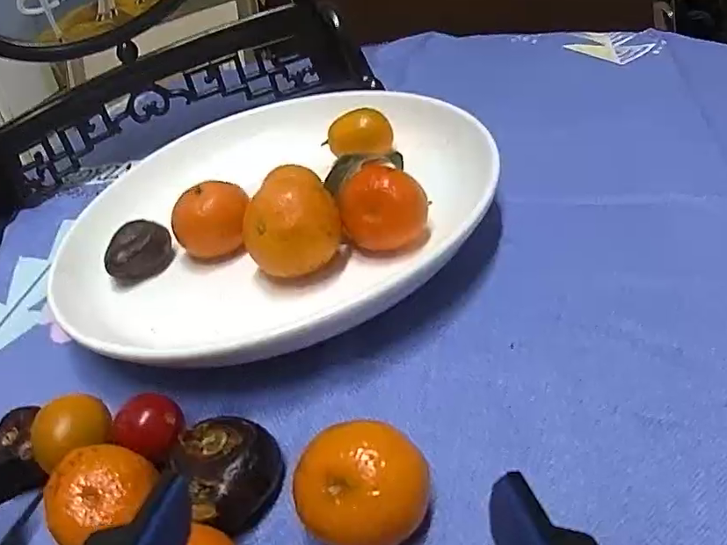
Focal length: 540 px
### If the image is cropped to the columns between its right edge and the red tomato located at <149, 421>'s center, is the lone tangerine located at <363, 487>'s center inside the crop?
yes

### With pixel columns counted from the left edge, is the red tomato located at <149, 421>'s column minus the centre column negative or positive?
negative

